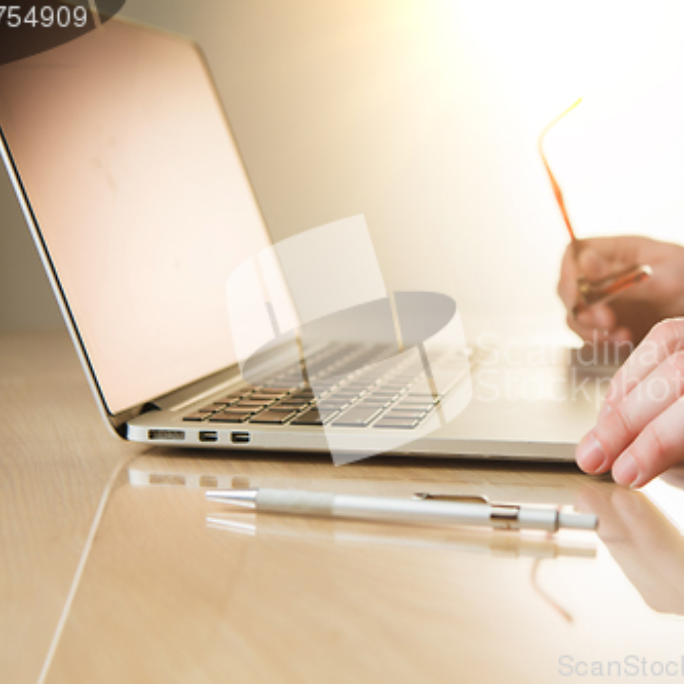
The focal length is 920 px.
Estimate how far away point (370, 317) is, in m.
0.515
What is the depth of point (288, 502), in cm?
30.1
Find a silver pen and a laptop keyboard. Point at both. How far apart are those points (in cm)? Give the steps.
Silver pen: at (403, 510), depth: about 29.4 cm
Laptop keyboard: at (333, 393), depth: about 38.6 cm
Gap in the image plane: about 4.9 cm
Depth gap = 38.6 - 29.4 = 9.2 cm
Total distance = sqrt(gap in the image plane^2 + depth gap^2) = sqrt(4.9^2 + 9.2^2) = 10.4 cm
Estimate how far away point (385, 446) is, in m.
0.344
